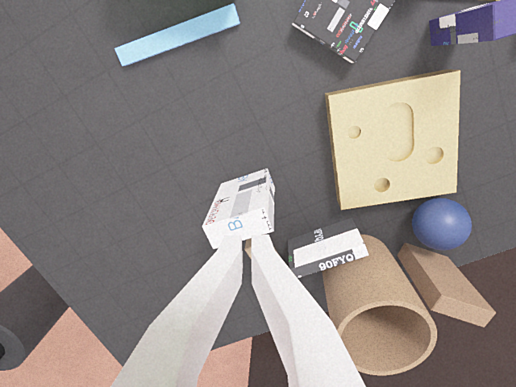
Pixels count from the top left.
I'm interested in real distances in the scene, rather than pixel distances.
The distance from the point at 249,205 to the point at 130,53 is 6.9 in.
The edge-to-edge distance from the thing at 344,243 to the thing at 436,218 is 2.0 in.
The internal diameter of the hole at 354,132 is 0.5 in.
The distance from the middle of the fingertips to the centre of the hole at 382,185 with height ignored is 4.6 in.
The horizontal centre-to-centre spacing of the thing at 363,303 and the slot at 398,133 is 6.1 in.
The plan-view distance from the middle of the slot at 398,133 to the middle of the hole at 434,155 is 1.6 in.
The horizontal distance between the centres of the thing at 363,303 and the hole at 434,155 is 5.6 in.
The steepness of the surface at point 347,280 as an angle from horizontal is 89°.
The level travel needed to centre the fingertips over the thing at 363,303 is 6.5 in.
